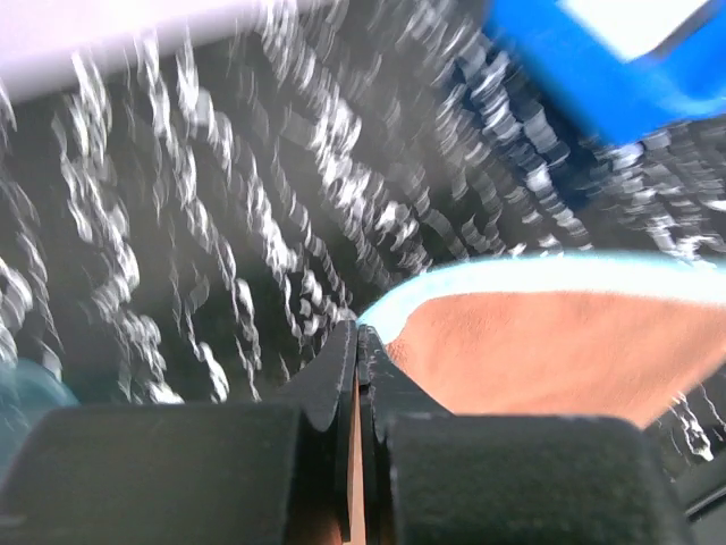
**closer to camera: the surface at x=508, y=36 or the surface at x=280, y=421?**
The surface at x=280, y=421

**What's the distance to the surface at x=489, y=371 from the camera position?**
~220 mm

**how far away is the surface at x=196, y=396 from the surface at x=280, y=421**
~439 mm

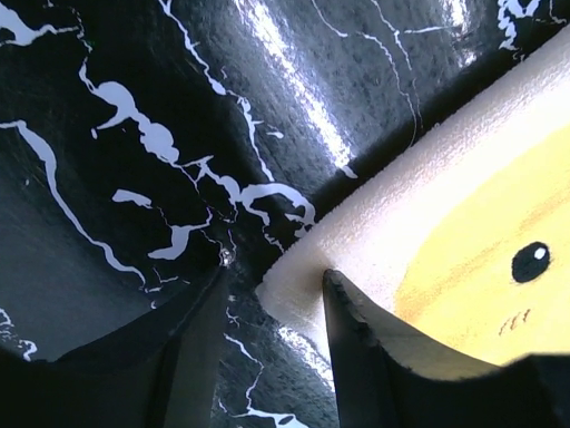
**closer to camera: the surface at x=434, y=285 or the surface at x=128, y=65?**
The surface at x=128, y=65

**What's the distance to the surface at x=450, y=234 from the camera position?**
~160 mm

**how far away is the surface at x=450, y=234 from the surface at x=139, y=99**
~116 mm

